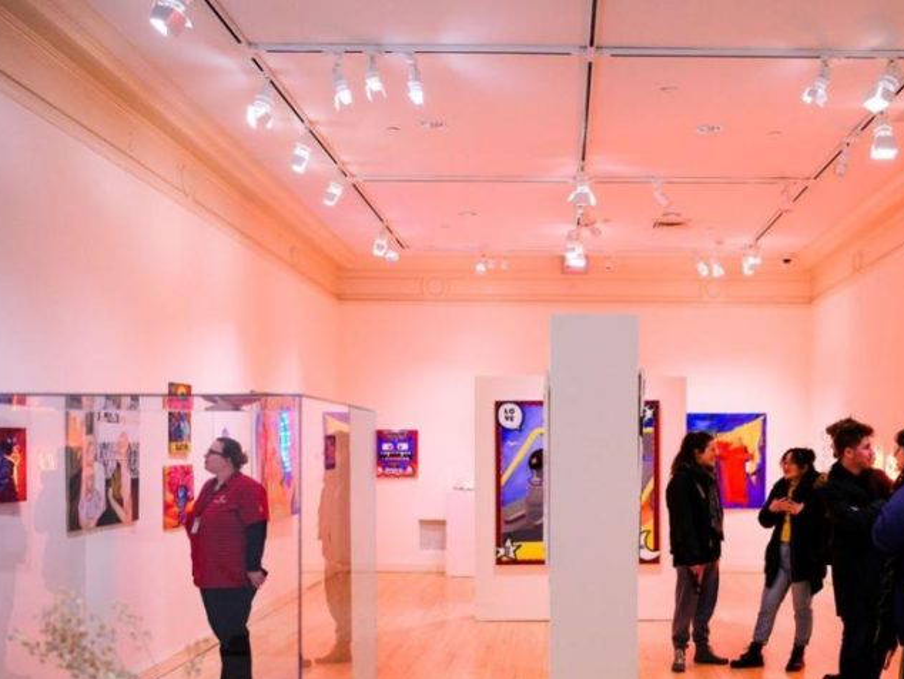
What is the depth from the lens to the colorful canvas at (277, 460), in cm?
233.8
